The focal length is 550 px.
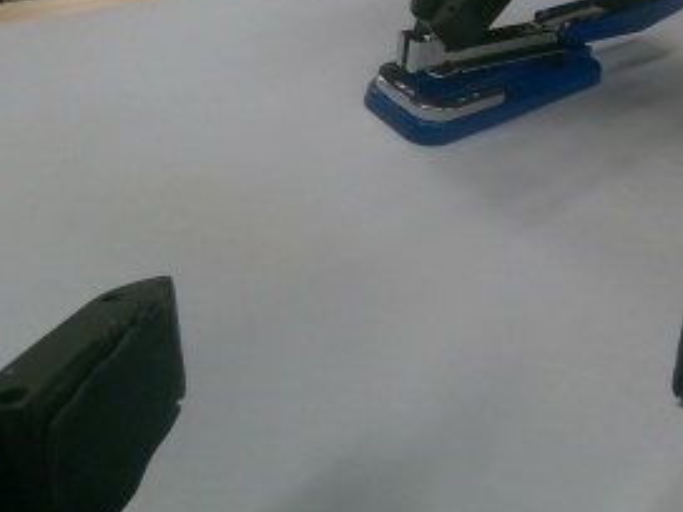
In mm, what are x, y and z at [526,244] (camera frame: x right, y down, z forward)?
(71, -4, 207)

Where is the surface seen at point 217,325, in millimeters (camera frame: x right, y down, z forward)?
(-40, 22, 178)

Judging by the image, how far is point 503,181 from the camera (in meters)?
0.235

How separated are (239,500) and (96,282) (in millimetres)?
93

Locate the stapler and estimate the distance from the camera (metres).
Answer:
(493, 81), 0.266 metres

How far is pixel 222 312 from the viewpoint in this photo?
181 mm

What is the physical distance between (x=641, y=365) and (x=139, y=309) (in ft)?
0.507

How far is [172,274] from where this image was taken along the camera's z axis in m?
0.193

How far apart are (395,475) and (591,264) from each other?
11.2cm

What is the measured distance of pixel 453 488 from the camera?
0.460 ft

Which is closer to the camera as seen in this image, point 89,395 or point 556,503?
point 89,395

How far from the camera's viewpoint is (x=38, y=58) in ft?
0.995

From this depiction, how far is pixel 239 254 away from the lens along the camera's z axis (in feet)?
0.655

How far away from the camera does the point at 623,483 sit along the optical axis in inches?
5.55

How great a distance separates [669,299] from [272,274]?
0.142 metres

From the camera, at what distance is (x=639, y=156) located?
0.252 metres

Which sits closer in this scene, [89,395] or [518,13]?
[89,395]

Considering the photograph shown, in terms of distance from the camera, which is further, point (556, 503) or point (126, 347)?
point (556, 503)
